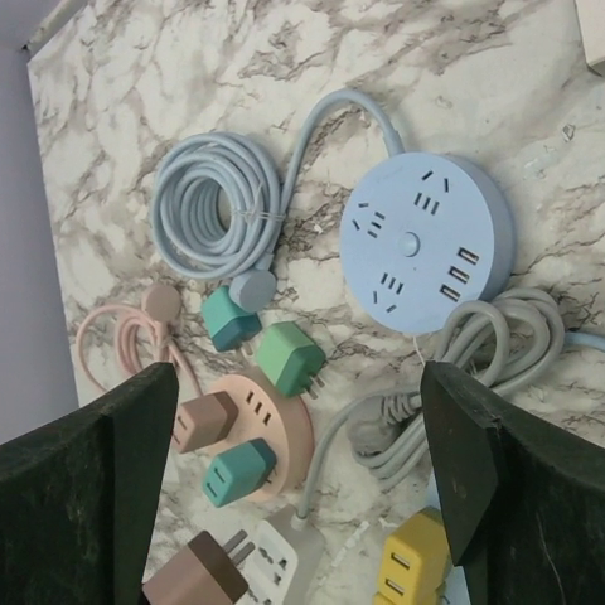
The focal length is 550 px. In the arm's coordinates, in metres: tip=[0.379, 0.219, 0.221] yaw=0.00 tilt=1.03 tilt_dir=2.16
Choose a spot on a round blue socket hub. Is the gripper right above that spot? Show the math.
Round blue socket hub: pixel (426, 223)
Where the gripper would land: (538, 319)
Gap right in the image ≈ -0.066 m
Gap up in the image ≈ 0.052 m
Image right, in the arm's axes = (cos(yaw), sin(yaw)) = (cos(0.00), sin(0.00)) = (1.000, 0.000)
Image up, in the arm's axes = (-sin(yaw), cos(yaw)) = (0.000, 1.000)
Move = gap right × image right + gap up × image up = -0.066 × (1.000, 0.000) + 0.052 × (0.000, 1.000) = (-0.066, 0.052) m
Goal = tip + move = (0.379, 0.219) + (-0.066, 0.052) = (0.313, 0.271) m
Length of the move = √((-0.066)² + 0.052²) = 0.084 m
Lined up (within 0.02 m)? 0.084 ≥ 0.02, so no
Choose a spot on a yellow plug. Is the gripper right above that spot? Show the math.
Yellow plug: pixel (416, 560)
Where the gripper would land: (538, 319)
Gap right in the image ≈ -0.049 m
Gap up in the image ≈ -0.131 m
Image right, in the arm's axes = (cos(yaw), sin(yaw)) = (cos(0.00), sin(0.00)) = (1.000, 0.000)
Image up, in the arm's axes = (-sin(yaw), cos(yaw)) = (0.000, 1.000)
Move = gap right × image right + gap up × image up = -0.049 × (1.000, 0.000) + (-0.131) × (0.000, 1.000) = (-0.049, -0.131) m
Goal = tip + move = (0.379, 0.219) + (-0.049, -0.131) = (0.330, 0.088) m
Length of the move = √((-0.049)² + (-0.131)²) = 0.140 m
Lined up (within 0.02 m)? 0.140 ≥ 0.02, so no
